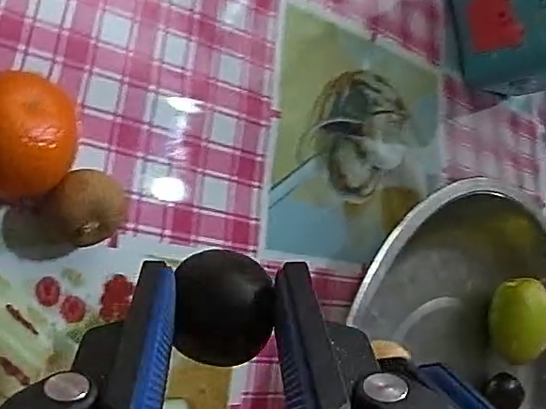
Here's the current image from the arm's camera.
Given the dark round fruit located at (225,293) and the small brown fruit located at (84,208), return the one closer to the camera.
The dark round fruit

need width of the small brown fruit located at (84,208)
Around 25 millimeters

